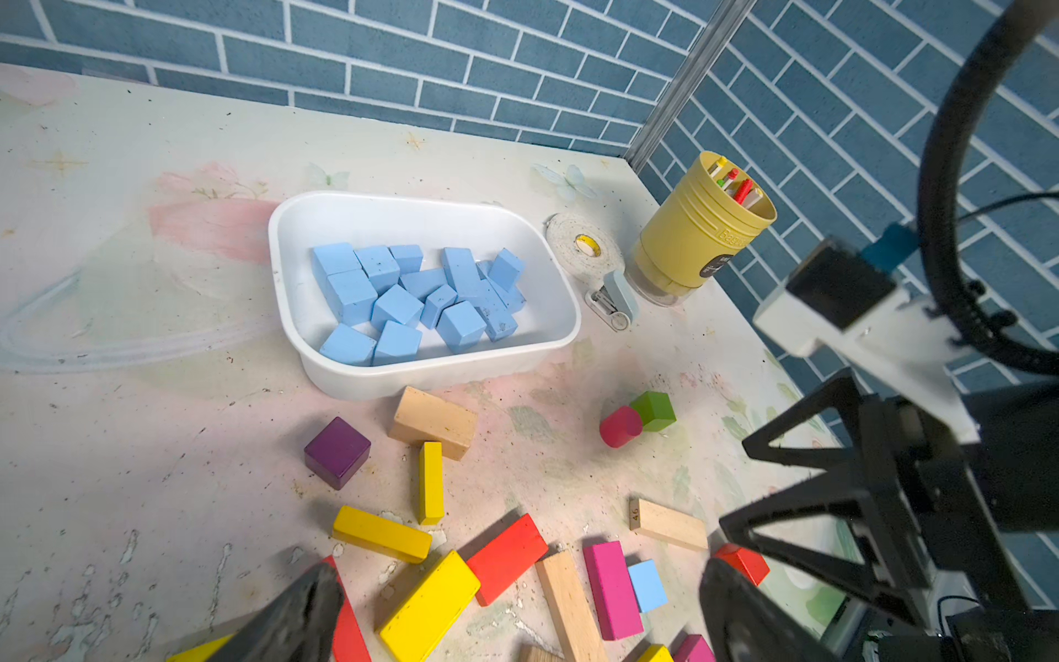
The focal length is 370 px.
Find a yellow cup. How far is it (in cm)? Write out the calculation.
Position in the image: (700, 228)
Edges: (660, 206), (726, 262)
Apparent span = sqrt((726 - 660)**2 + (262 - 206)**2) = 87 px
True span ~ 10.7 cm
Distance from the camera = focal length * true span / apparent span = 370 * 10.7 / 87 = 45.5 cm
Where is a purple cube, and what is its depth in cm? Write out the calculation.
Position in the image: (336, 451)
Edges: (317, 435), (356, 470)
Apparent span = sqrt((356 - 317)**2 + (470 - 435)**2) = 52 px
True span ~ 3.3 cm
Distance from the camera = focal length * true span / apparent span = 370 * 3.3 / 52 = 23.5 cm
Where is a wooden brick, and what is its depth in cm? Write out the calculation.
Position in the image: (428, 419)
Edges: (397, 410), (472, 439)
Apparent span = sqrt((472 - 397)**2 + (439 - 410)**2) = 80 px
True span ~ 5.8 cm
Distance from the camera = focal length * true span / apparent span = 370 * 5.8 / 80 = 26.8 cm
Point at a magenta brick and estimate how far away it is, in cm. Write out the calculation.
Position in the image: (604, 557)
Edges: (592, 596), (633, 586)
Apparent span = sqrt((633 - 592)**2 + (596 - 586)**2) = 42 px
True span ~ 3.3 cm
Distance from the camera = focal length * true span / apparent span = 370 * 3.3 / 42 = 29.1 cm
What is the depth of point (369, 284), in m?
0.312
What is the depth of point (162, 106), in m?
0.357
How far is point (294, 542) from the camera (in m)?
0.230
